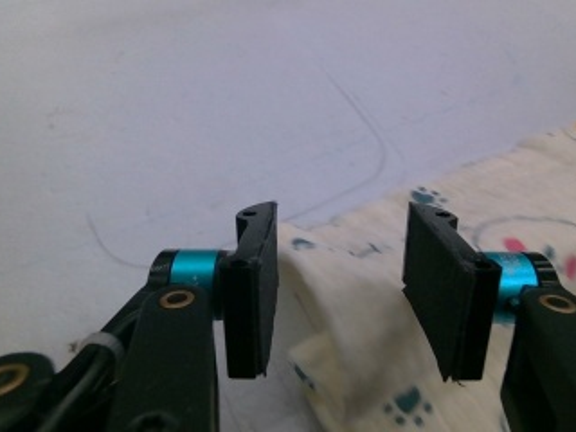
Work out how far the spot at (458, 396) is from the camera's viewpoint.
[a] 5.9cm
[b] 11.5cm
b
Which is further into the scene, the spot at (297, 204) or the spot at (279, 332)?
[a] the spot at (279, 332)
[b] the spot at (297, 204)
b
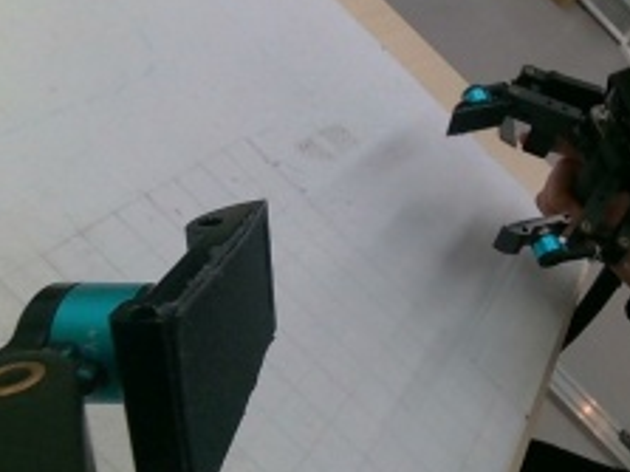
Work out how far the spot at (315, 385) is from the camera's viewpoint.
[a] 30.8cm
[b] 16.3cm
a
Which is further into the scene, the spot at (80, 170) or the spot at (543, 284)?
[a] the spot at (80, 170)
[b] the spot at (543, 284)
b
